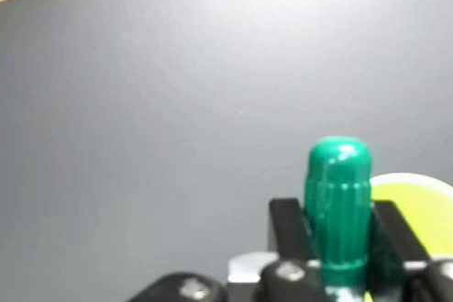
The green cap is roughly 1.6 cm across.
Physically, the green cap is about 3.6 cm in length.
